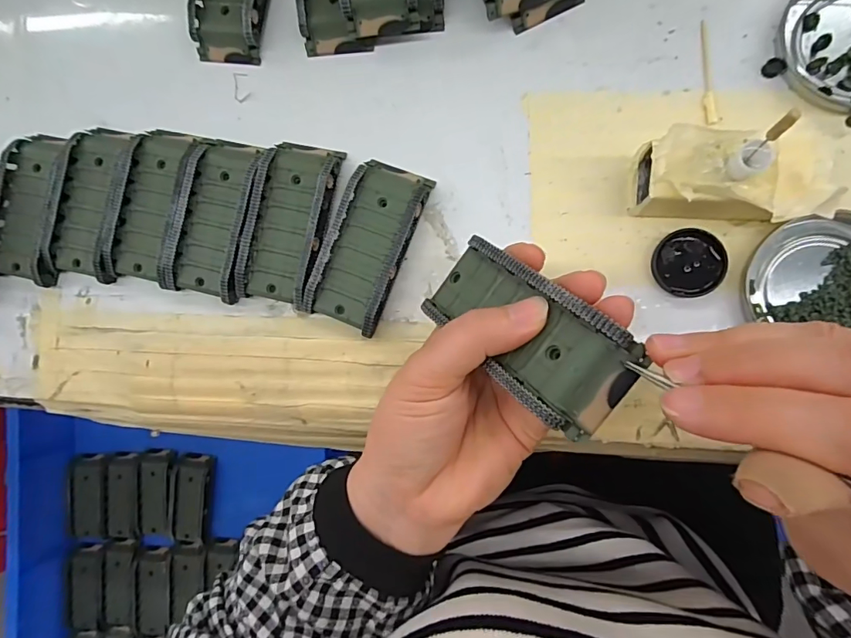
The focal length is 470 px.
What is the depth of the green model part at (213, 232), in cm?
28.5
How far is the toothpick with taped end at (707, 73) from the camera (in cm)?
25.5
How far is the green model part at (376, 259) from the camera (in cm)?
27.0
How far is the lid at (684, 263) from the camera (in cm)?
24.9
